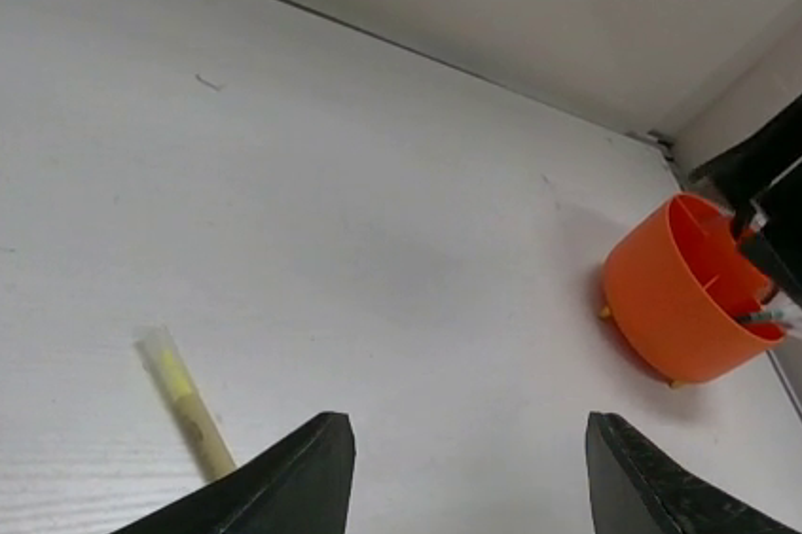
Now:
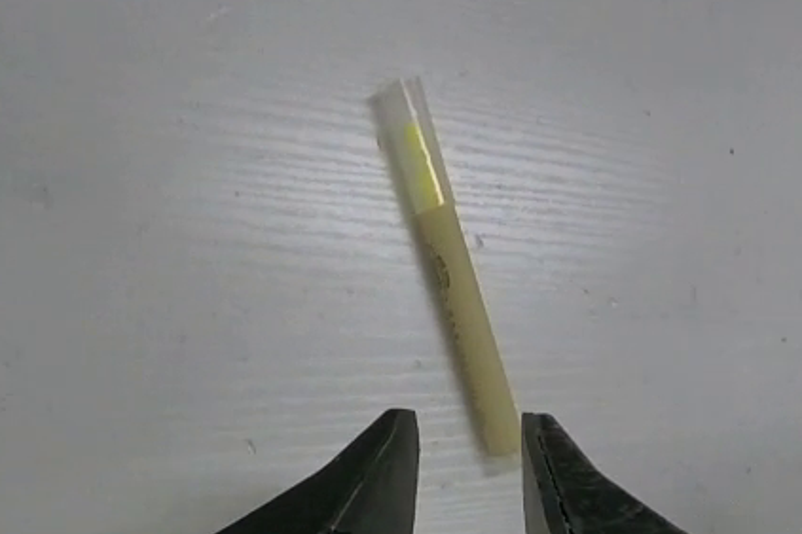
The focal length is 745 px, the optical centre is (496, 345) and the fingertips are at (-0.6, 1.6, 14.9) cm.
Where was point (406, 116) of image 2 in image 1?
[160, 347]
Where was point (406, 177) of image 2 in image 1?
[165, 382]
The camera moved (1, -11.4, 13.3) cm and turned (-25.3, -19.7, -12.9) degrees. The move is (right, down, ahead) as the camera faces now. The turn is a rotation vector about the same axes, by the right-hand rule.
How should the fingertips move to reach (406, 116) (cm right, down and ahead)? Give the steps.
Match in image 1: (160, 347)
Lens distortion: small
Without the rotation = (160, 347) rotated by (25.3, 19.7, 12.9) degrees = (463, -41)
Disparity in y = -41 − 116 = -157 px
Pixels from centre = -41 − 345 = -386 px
Depth = (focal length × move down − pixels from centre × move ahead) ÷ disparity = (745 × (-11.4) − (-386) × 13.3) ÷ (-157) = (-8493 − (-5133.8)) ÷ (-157) = -3359.2 ÷ (-157) = 21.4 cm
Right of the camera = (x − centre x) × depth ÷ focal length = (406 − 496) × 21.4 ÷ 745 = -2.6 cm
Down from the camera = (y − centre y) × depth ÷ focal length = (116 − 345) × 21.4 ÷ 745 = -6.6 cm
Offset = (right, down, depth) − fingertips = (-2.6, -6.6, 21.4) − (-0.6, 1.6, 14.9) = (-2.0, -8.2, 6.5) cm
Is that point where the fingertips would close? no
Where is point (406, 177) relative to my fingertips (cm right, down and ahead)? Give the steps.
Match in image 1: (165, 382)
Lens distortion: small
Without the rotation = (165, 382) rotated by (25.3, 19.7, 12.9) degrees = (464, -1)
Disparity in y = -1 − 177 = -178 px
Pixels from centre = -1 − 345 = -346 px
Depth = (focal length × move down − pixels from centre × move ahead) ÷ disparity = (745 × (-11.4) − (-346) × 13.3) ÷ (-178) = (-8493 − (-4601.8)) ÷ (-178) = -3891.2 ÷ (-178) = 21.9 cm
Right of the camera = (x − centre x) × depth ÷ focal length = (406 − 496) × 21.9 ÷ 745 = -2.6 cm
Down from the camera = (y − centre y) × depth ÷ focal length = (177 − 345) × 21.9 ÷ 745 = -4.9 cm
Offset = (right, down, depth) − fingertips = (-2.6, -4.9, 21.9) − (-0.6, 1.6, 14.9) = (-2.0, -6.5, 7.0) cm
Is that point where the fingertips would close? no
